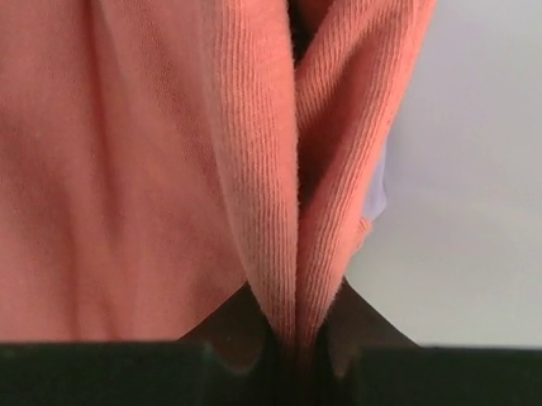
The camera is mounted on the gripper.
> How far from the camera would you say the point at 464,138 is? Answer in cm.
Around 32.6 centimeters.
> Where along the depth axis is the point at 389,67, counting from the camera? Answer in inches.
I'd estimate 3.6 inches.
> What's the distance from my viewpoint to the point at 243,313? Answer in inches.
I'd say 3.7 inches.
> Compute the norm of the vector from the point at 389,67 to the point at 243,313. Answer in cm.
Around 5.3 centimeters.
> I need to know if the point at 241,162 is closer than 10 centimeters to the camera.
Yes.
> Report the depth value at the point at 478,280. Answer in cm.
Maybe 32.7 centimeters.
